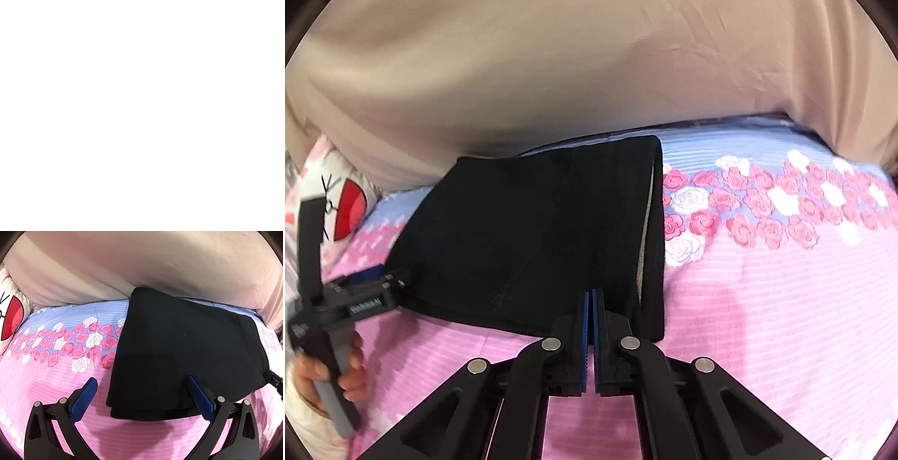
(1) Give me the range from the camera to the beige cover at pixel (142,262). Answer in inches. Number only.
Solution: 5.9
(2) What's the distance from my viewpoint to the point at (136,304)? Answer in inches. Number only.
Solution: 6.6
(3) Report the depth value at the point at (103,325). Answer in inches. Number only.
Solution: 8.7
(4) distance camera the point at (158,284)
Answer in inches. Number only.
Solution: 7.9
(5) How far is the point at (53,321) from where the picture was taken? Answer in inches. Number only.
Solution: 9.5
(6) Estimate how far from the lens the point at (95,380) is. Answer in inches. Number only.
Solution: 4.2
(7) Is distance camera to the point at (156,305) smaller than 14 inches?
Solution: yes
